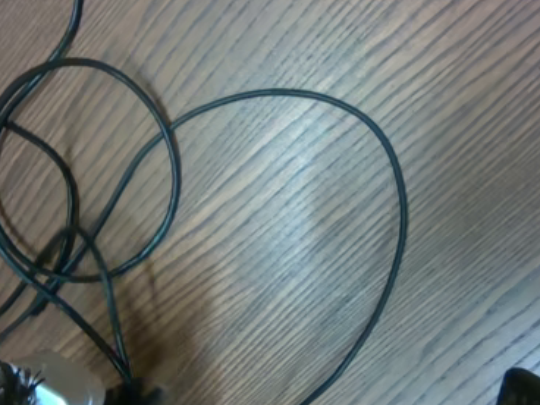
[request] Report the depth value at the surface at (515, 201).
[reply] ~27.6 centimetres
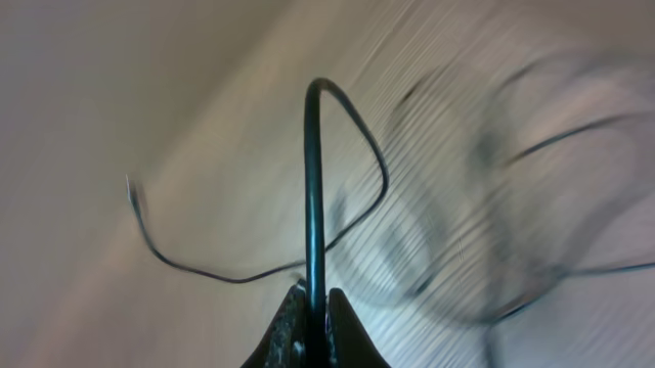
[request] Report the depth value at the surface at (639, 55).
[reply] ~35.0 centimetres
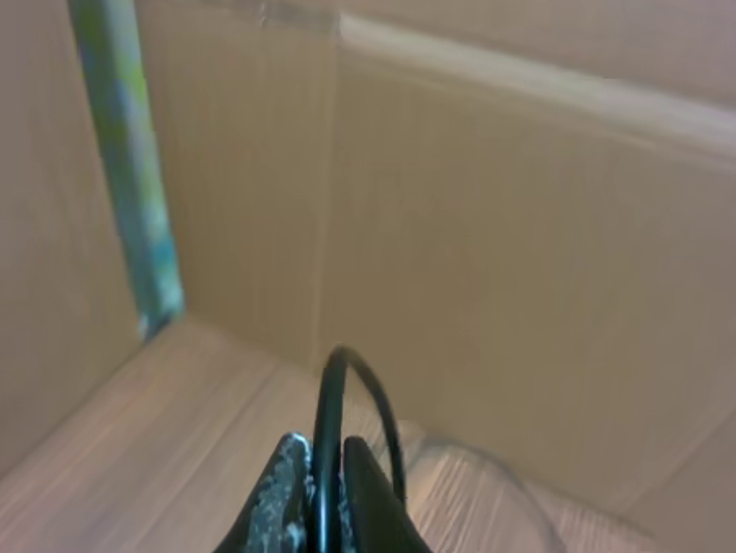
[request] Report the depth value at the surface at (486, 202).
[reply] ~42.5 centimetres
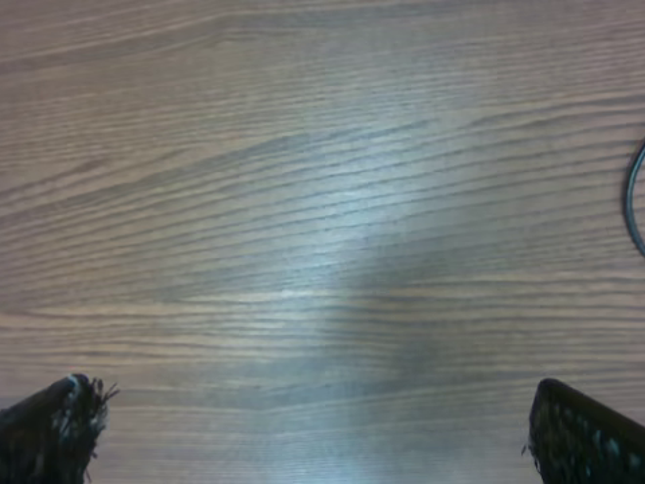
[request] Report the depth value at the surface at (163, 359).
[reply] ~35.1 centimetres
